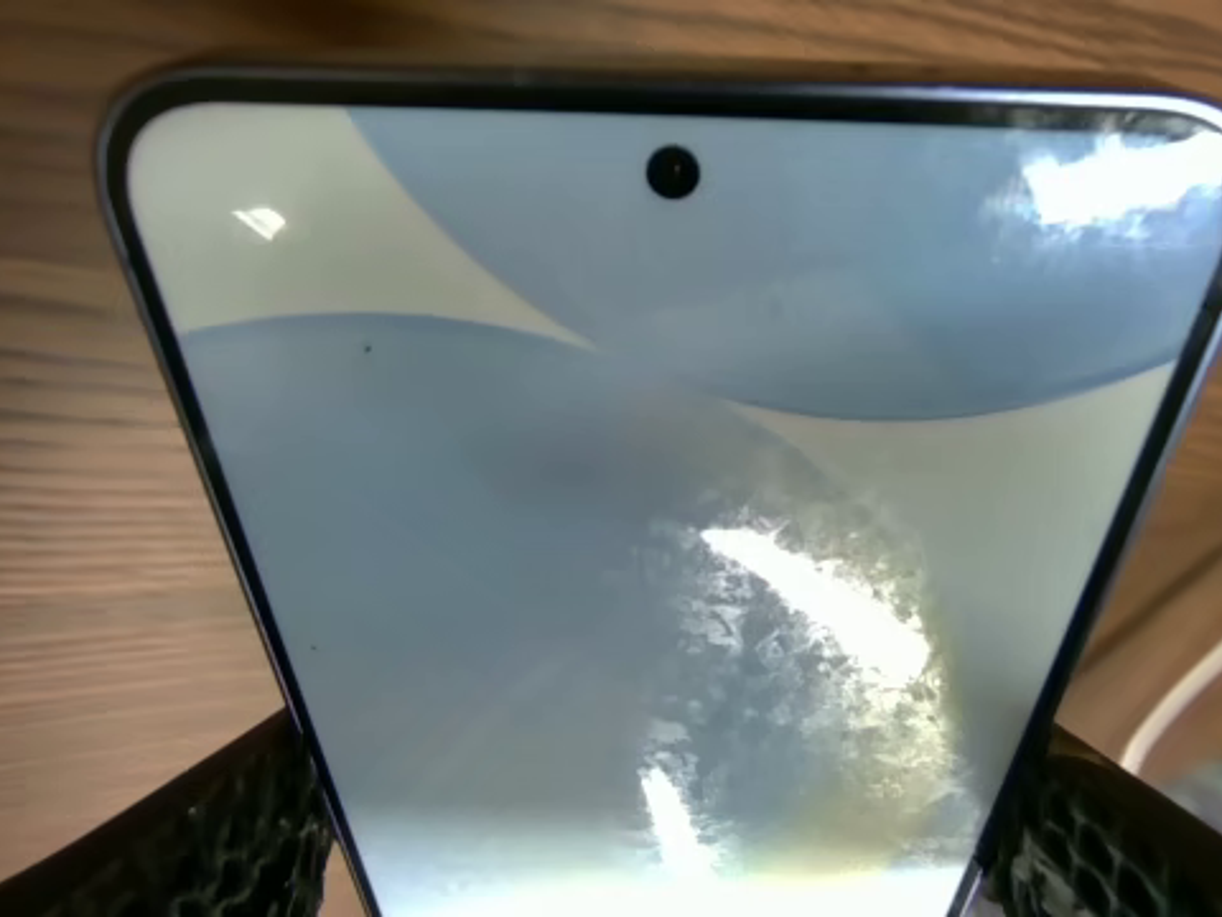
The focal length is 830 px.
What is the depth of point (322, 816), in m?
0.088
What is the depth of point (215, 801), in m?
0.070
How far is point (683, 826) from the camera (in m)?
0.088
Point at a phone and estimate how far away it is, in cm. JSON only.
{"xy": [686, 368], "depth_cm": 6.3}
